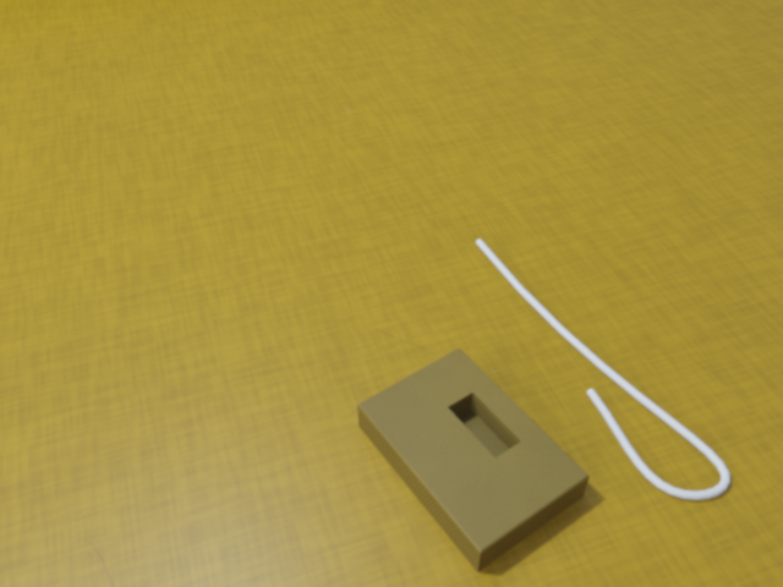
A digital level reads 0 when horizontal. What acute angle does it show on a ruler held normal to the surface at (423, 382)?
roughly 90 deg
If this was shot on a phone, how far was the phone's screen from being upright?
roughly 45 deg
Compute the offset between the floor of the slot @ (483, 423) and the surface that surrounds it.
roughly 10 millimeters
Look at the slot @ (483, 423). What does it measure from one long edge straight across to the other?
roughly 12 millimeters
